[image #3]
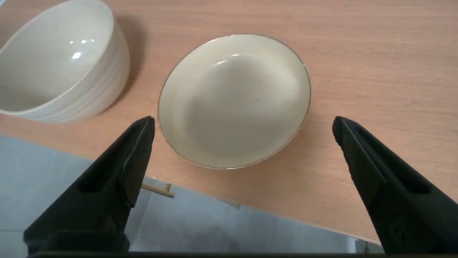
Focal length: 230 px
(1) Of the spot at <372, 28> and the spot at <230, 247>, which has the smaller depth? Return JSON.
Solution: {"estimate": "spot at <372, 28>"}
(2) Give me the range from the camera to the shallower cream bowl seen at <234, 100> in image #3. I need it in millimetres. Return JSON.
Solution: {"estimate_mm": 244}
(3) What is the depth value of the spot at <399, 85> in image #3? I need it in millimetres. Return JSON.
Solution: {"estimate_mm": 219}
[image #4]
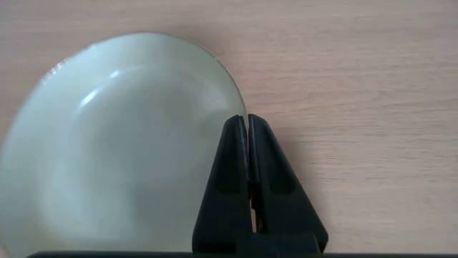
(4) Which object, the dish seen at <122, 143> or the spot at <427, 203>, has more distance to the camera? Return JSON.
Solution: {"estimate": "dish seen at <122, 143>"}
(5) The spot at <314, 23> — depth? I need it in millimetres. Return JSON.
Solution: {"estimate_mm": 191}
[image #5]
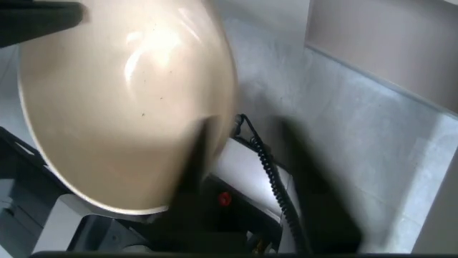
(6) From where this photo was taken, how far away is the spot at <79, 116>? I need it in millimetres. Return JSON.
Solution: {"estimate_mm": 157}
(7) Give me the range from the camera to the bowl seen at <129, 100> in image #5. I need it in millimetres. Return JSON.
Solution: {"estimate_mm": 168}
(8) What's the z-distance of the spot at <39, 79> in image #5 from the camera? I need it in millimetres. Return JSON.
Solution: {"estimate_mm": 140}
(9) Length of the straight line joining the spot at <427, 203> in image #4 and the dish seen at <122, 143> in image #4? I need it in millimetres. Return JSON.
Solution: {"estimate_mm": 190}
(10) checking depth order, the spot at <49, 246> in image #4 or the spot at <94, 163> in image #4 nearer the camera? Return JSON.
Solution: {"estimate": "spot at <49, 246> in image #4"}
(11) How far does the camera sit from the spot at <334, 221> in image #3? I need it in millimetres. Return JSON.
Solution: {"estimate_mm": 176}
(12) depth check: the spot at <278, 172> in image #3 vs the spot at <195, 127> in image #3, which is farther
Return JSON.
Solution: {"estimate": "spot at <195, 127> in image #3"}
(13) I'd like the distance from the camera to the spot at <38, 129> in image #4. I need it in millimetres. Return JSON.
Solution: {"estimate_mm": 161}
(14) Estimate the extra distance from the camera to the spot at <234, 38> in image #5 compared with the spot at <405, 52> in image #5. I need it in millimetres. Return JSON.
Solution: {"estimate_mm": 257}
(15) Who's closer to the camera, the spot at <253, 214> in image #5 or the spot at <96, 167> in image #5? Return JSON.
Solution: {"estimate": "spot at <96, 167> in image #5"}
